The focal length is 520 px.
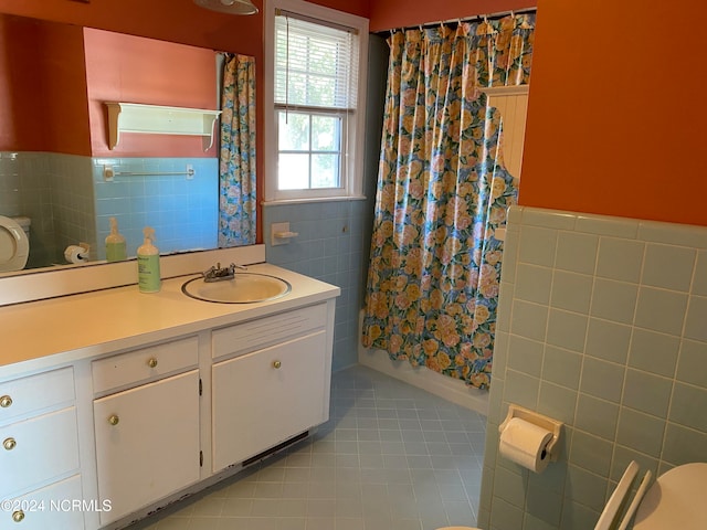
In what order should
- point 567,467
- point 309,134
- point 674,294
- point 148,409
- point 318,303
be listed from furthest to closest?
1. point 309,134
2. point 318,303
3. point 148,409
4. point 567,467
5. point 674,294

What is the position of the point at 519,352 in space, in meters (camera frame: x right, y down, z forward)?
(0.52, 0.28, 1.65)

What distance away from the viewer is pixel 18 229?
2.01 m

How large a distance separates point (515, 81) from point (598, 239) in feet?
4.50

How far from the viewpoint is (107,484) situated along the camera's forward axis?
72.3 inches

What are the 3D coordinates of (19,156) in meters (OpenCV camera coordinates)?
(-1.25, -0.41, 1.97)

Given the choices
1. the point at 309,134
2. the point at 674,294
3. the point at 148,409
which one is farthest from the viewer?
the point at 309,134

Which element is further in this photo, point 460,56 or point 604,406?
point 460,56

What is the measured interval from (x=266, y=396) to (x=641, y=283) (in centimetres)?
155

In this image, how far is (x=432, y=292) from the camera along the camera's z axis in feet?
10.2

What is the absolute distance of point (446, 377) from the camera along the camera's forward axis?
314 cm

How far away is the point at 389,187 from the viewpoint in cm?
321

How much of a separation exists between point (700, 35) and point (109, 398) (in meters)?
2.01

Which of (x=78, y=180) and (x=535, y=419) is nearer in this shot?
(x=535, y=419)

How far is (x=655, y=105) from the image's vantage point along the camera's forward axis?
133 cm

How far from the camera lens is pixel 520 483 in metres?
1.69

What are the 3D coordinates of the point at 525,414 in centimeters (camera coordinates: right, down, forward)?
(54, 47, 165)

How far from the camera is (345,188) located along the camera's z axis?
327 cm

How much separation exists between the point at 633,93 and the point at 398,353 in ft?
7.37

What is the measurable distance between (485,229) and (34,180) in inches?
81.0

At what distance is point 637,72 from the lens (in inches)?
53.2

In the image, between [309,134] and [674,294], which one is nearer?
[674,294]

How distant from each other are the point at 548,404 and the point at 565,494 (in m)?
0.27
